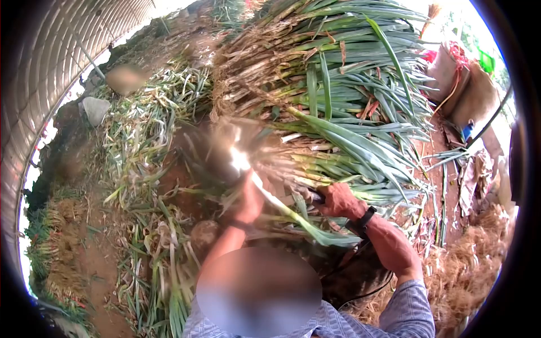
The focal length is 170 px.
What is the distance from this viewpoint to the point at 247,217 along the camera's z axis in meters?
0.435

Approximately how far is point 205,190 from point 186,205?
6.17 inches

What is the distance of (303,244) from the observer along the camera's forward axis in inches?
30.46

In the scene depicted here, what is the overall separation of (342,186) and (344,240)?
0.930 feet

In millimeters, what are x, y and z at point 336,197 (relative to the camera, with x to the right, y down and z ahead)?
(191, 86, 393)

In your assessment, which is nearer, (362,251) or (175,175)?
(362,251)

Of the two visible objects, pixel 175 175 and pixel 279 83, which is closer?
pixel 279 83

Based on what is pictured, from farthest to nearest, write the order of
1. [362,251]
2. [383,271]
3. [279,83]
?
1. [279,83]
2. [362,251]
3. [383,271]

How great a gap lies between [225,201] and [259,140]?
1.504 ft

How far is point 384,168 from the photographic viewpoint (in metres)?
0.471

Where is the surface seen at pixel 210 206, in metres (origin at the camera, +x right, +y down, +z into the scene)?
(-0.287, 0.266, 0.979)

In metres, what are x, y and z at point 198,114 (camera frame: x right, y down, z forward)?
(-0.499, -0.397, 1.334)

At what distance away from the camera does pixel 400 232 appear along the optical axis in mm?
281

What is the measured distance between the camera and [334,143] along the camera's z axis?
0.540 metres

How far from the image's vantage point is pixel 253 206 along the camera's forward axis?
17.56 inches

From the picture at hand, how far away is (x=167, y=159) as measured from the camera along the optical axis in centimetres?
116.2

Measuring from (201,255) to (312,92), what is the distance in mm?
618

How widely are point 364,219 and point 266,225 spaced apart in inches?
21.75

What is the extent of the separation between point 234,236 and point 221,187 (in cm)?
61.3

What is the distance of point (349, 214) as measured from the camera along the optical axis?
362 mm

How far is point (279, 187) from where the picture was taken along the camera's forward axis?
62.1 centimetres

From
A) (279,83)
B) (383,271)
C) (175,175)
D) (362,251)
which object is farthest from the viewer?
(175,175)
